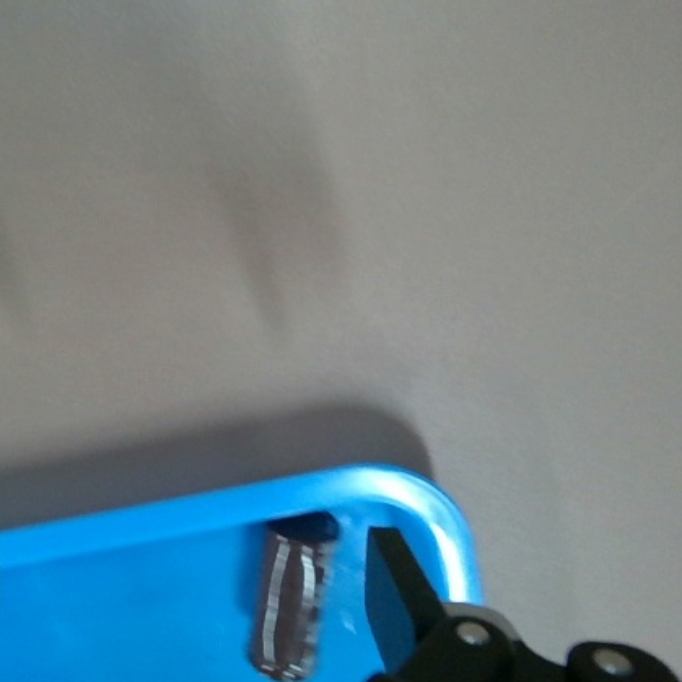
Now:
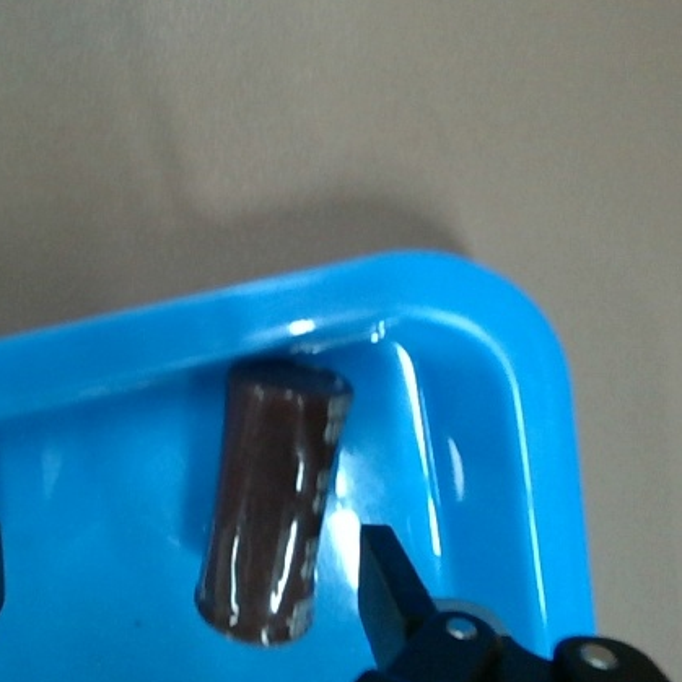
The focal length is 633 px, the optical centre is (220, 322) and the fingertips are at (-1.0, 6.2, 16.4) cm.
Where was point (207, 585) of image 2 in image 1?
[251, 644]
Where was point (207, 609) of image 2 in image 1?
[251, 658]
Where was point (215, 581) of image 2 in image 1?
[255, 643]
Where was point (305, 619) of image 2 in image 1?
[311, 668]
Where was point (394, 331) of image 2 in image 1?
[367, 507]
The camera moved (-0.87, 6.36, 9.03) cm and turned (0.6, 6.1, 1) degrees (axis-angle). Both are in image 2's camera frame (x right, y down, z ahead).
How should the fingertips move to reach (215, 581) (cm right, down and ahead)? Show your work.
Match in image 1: (255, 643)
Lens distortion: small
With the camera's turn undone = (255, 643) rotated by (-0.6, -6.1, -1) degrees = (193, 651)
Parallax in y = 651 - 581 = 70 px
Pixels from centre = 651 - 322 = 329 px
Depth = (focal length × move down - pixels from centre × move ahead) / parallax = (633 × 6.36 - 329 × 9.03) / 70 = (4025.88 - 2970.87) / 70 = 1055.01 / 70 = 15.1 cm
Right of the camera = (x - centre x) × depth / focal length = (215 - 220) × 15.1 / 633 = -0.1 cm
Down from the camera = (y - centre y) × depth / focal length = (581 - 322) × 15.1 / 633 = 6.2 cm
From the fingertips = (right, down, depth) - fingertips = (-0.1, 6.2, 15.1) - (-1.0, 6.2, 16.4) = (0.9, 0.0, -1.3) cm
Between the fingers? yes
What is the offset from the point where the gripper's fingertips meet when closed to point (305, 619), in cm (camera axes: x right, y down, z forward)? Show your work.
Match in image 1: (311, 668)
Lens distortion: small
With the camera's turn undone = (311, 668) rotated by (-0.6, -6.1, -1) degrees = (249, 672)
Parallax in x = 249 - 305 = -56 px
Pixels from centre = 249 - 220 = 29 px
Depth = (focal length × move right - pixels from centre × move ahead) / parallax = (633 × (-0.87) - 29 × 9.03) / (-56) = (-550.71 - 261.87) / (-56) = -812.58 / (-56) = 14.5 cm
Right of the camera = (x - centre x) × depth / focal length = (305 - 220) × 14.5 / 633 = 1.9 cm
Down from the camera = (y - centre y) × depth / focal length = (619 - 322) × 14.5 / 633 = 6.8 cm
From the fingertips = (right, down, depth) - fingertips = (1.9, 6.8, 14.5) - (-1.0, 6.2, 16.4) = (2.9, 0.6, -1.9) cm
Between the fingers? maybe
